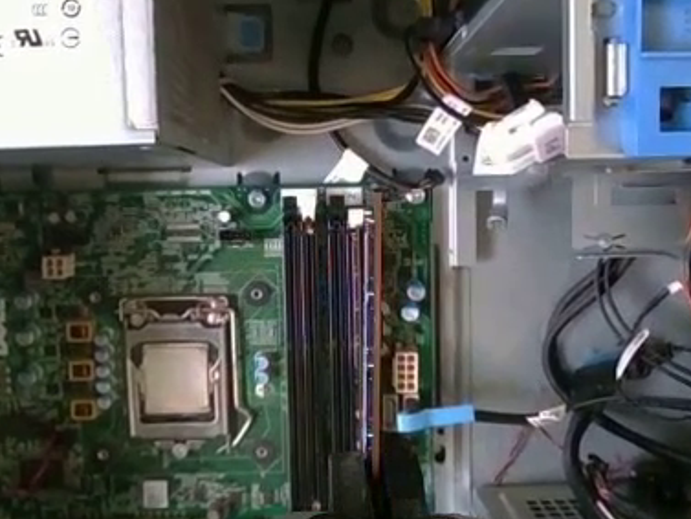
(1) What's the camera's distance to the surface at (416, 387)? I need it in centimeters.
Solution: 33.1 centimeters
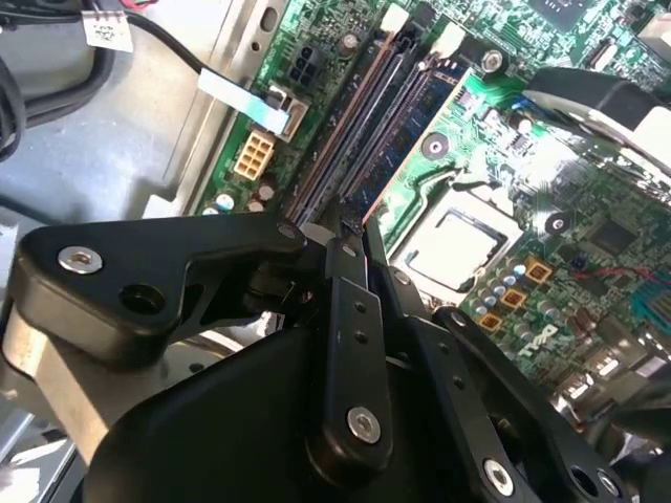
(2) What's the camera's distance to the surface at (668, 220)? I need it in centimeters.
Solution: 20.2 centimeters
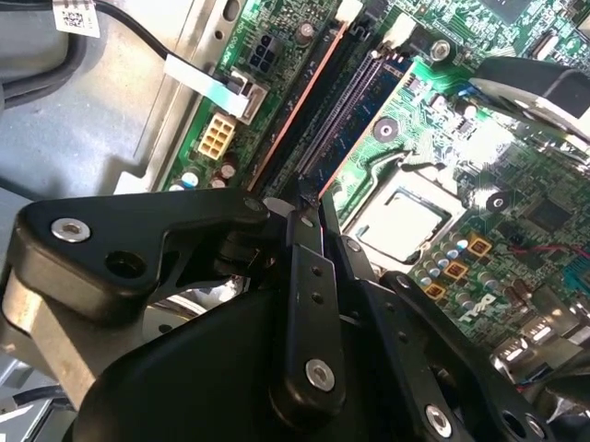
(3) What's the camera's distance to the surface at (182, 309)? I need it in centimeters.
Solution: 23.1 centimeters
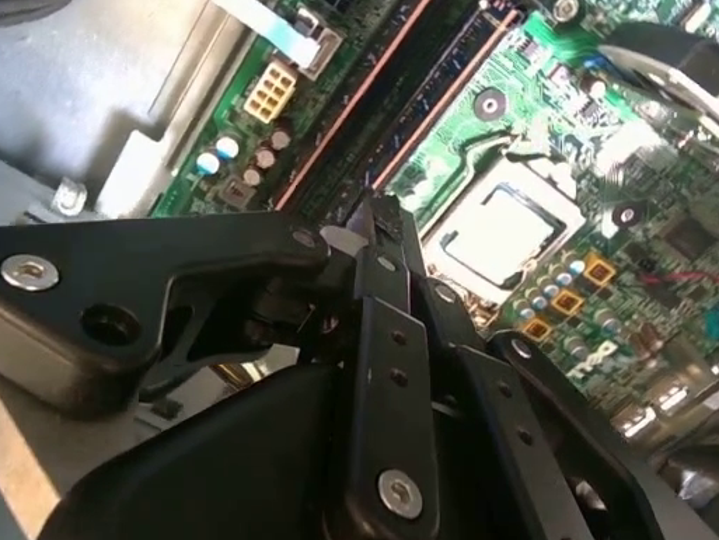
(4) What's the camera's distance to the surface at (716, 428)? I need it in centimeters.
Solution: 21.0 centimeters
